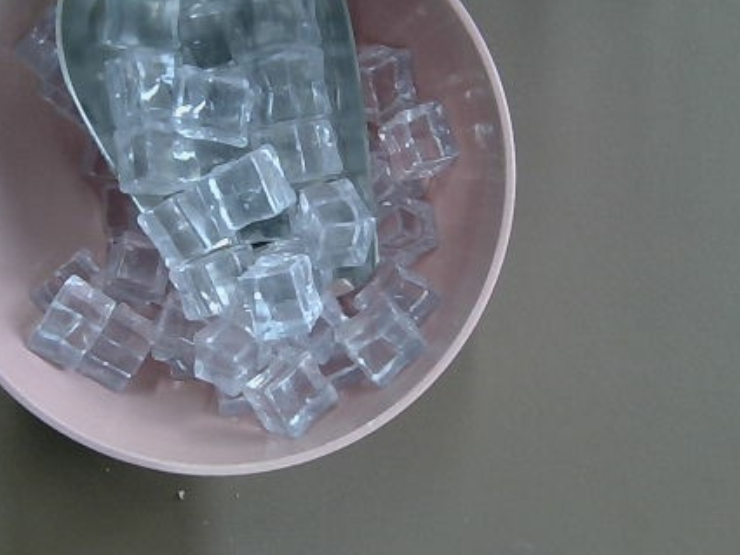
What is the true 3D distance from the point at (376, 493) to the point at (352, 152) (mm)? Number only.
168
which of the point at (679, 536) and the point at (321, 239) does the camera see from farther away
point at (679, 536)
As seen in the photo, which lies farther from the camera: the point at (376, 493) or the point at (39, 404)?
point at (376, 493)
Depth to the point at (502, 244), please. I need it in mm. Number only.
273
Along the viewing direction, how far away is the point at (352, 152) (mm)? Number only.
277
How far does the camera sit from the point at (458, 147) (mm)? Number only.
311
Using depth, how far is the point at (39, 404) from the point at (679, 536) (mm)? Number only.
287
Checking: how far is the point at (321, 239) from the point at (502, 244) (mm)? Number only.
62
